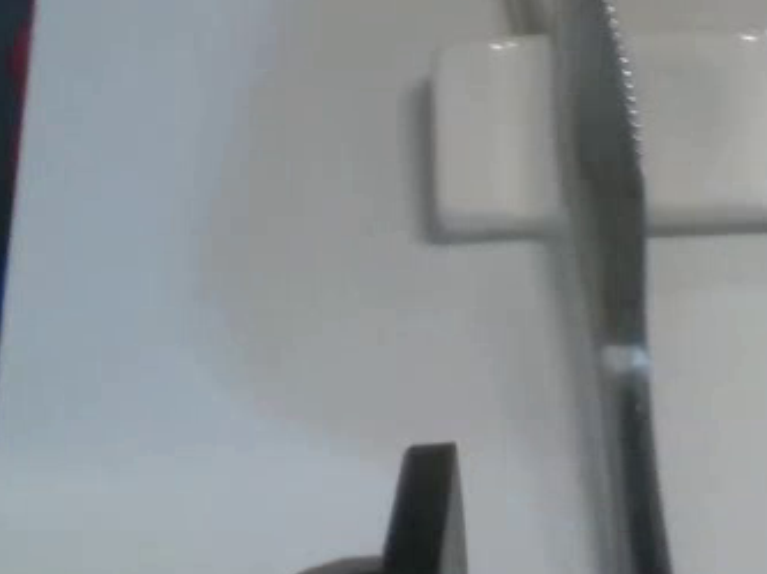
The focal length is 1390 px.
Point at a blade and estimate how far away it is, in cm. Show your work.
Location: (595, 109)
Edge pixels: (559, 116), (637, 110)
Apparent size = sqrt((637 - 559)^2 + (116 - 110)^2) = 78 px
True size: about 1.8 cm
Distance from the camera = focal length * true size / apparent size = 1390 * 1.8 / 78 = 32.1 cm
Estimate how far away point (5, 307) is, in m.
0.35
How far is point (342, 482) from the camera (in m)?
0.33
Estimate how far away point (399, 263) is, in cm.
33.8
